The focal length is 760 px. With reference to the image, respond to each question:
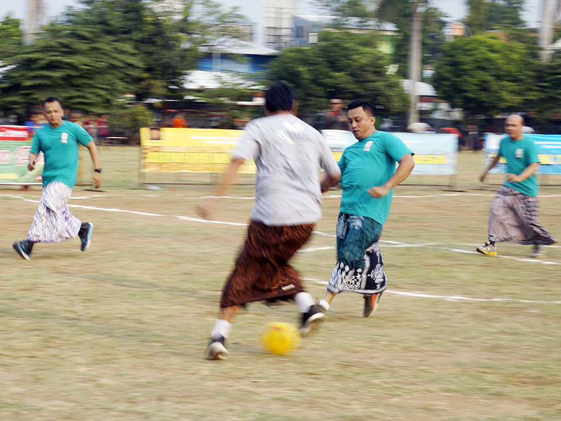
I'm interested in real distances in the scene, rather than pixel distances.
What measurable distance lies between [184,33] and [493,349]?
134 ft

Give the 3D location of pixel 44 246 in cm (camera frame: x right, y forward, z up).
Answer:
(-296, 953, -45)

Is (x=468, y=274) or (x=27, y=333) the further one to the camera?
(x=468, y=274)

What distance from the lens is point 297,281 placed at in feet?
16.4

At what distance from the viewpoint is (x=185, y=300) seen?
6.52 metres

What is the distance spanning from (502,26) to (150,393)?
268 feet

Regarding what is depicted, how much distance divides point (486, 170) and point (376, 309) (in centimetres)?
474

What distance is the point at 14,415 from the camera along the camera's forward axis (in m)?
3.70

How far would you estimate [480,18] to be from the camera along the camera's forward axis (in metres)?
44.4

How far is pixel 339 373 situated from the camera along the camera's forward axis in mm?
4553

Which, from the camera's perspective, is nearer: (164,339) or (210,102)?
(164,339)

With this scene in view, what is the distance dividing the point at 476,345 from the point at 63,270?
4.37 meters

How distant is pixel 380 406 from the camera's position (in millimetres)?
4000

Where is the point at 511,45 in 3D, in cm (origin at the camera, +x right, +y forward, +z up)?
(1348, 4480, 965)

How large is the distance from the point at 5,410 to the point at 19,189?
13.2 meters

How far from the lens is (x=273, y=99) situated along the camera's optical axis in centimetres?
486

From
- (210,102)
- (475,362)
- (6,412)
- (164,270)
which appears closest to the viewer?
(6,412)

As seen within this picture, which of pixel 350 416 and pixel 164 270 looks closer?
pixel 350 416

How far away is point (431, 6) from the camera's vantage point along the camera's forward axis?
41.3 meters

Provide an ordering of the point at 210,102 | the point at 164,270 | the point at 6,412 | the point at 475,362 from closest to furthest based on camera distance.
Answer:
the point at 6,412 → the point at 475,362 → the point at 164,270 → the point at 210,102

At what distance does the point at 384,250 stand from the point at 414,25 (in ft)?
112

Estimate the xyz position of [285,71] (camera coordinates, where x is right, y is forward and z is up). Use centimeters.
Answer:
(26, 4367, 796)

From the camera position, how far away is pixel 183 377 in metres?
4.41
